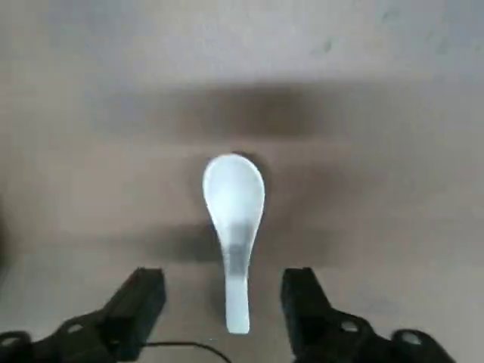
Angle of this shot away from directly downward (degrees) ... 21 degrees
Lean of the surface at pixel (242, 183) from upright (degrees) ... 81 degrees
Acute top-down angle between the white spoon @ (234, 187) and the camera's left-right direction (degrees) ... 88 degrees
